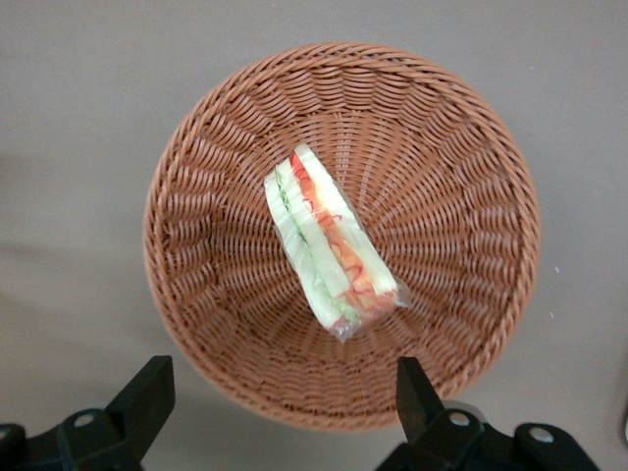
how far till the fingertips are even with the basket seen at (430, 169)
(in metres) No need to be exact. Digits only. 0.16
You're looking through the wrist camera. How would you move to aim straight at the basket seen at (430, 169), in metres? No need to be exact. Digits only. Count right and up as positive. (+0.11, +0.08)
